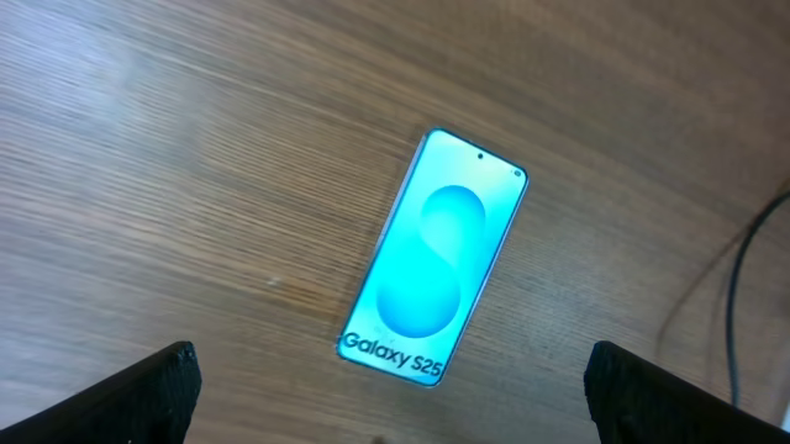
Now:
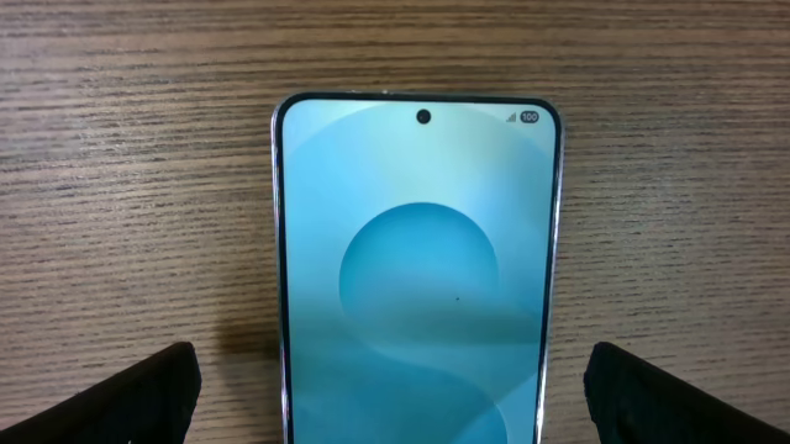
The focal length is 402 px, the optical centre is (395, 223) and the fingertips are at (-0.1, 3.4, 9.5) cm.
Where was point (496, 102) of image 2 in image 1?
[508, 162]
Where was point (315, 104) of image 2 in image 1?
[444, 134]
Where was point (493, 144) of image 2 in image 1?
[500, 179]
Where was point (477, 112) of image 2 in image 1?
[499, 163]
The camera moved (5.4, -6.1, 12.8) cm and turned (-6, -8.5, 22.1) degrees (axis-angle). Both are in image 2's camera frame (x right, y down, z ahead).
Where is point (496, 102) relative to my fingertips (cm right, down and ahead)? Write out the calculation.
Same point in image 1: (508, 162)
Lens distortion: small
Without the rotation = (508, 162) rotated by (6, 8.5, -22.1) degrees = (535, 61)
Parallax in y = 61 - 102 = -41 px
Pixels from centre = 61 - 223 = -162 px
Depth = (focal length * move down - pixels from centre * move ahead) / parallax = (402 * (-6.1) - (-162) * 12.8) / (-41) = (-2452.2 - (-2073.6)) / (-41) = -378.6 / (-41) = 9.2 cm
Right of the camera = (x - centre x) * depth / focal length = (496 - 395) * 9.2 / 402 = 2.3 cm
Down from the camera = (y - centre y) * depth / focal length = (102 - 223) * 9.2 / 402 = -2.8 cm
Offset = (right, down, depth) - fingertips = (2.3, -2.8, 9.2) - (-0.1, 3.4, 9.5) = (2.4, -6.2, -0.3) cm
Between the fingers? no
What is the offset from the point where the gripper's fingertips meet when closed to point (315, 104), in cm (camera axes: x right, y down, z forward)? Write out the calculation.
Same point in image 1: (444, 134)
Lens distortion: small
Without the rotation = (444, 134) rotated by (6, 8.5, -22.1) degrees = (459, 62)
Parallax in x = 459 - 315 = 144 px
Pixels from centre = 459 - 395 = 64 px
Depth = (focal length * move right - pixels from centre * move ahead) / parallax = (402 * 5.4 - 64 * 12.8) / 144 = (2170.8 - 819.2) / 144 = 1351.6 / 144 = 9.4 cm
Right of the camera = (x - centre x) * depth / focal length = (315 - 395) * 9.4 / 402 = -1.9 cm
Down from the camera = (y - centre y) * depth / focal length = (104 - 223) * 9.4 / 402 = -2.8 cm
Offset = (right, down, depth) - fingertips = (-1.9, -2.8, 9.4) - (-0.1, 3.4, 9.5) = (-1.8, -6.2, -0.1) cm
Between the fingers? no
